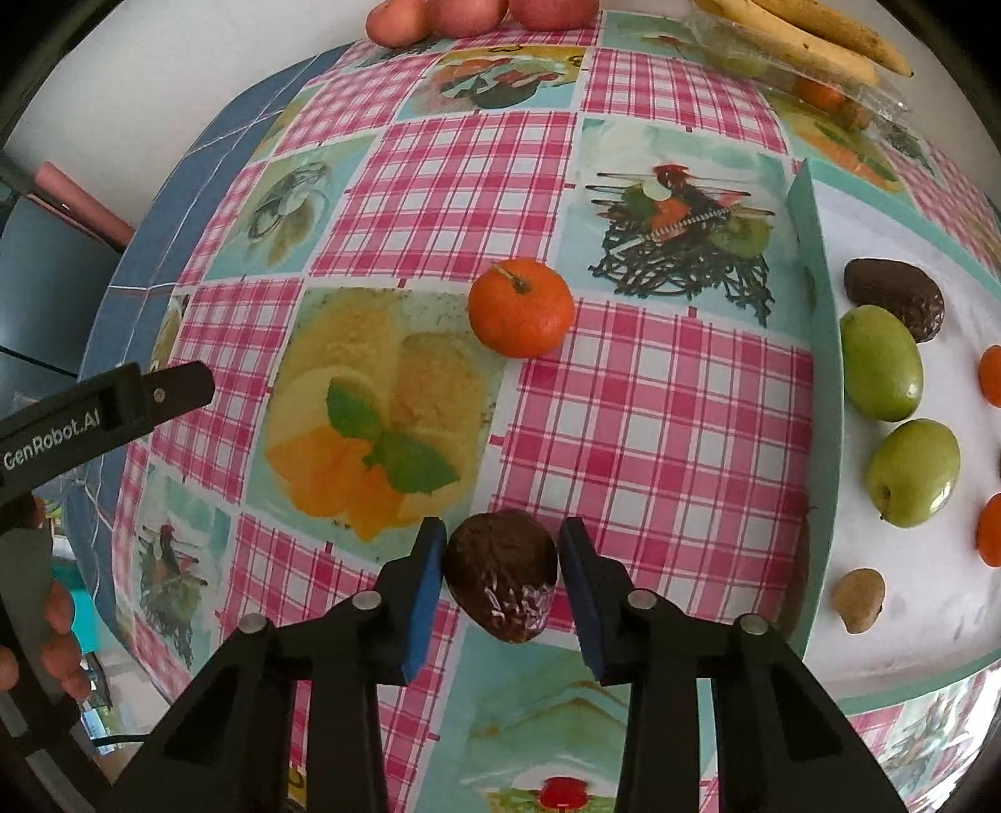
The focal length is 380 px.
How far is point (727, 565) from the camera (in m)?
0.115
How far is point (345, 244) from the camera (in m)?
0.175
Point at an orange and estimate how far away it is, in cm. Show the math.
Location: (519, 303)
Endpoints: (468, 308), (573, 308)
Size in the image = 573 − 468 = 105 px
True size ≈ 3.6 cm
Depth = focal length × true size / size in the image = 380 × 3.6 / 105 = 13.0 cm
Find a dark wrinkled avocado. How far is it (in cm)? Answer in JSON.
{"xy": [498, 566], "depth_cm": 10.4}
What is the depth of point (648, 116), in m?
0.149
